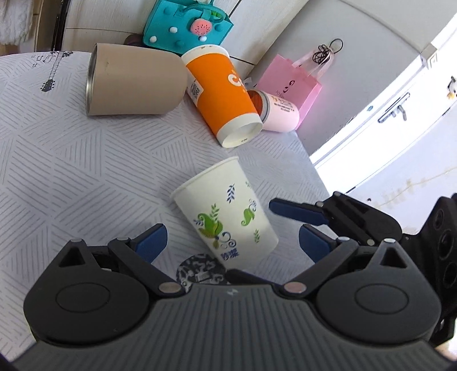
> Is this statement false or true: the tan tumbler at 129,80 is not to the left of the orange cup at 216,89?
False
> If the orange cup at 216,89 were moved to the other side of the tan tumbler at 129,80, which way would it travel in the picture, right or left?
Left
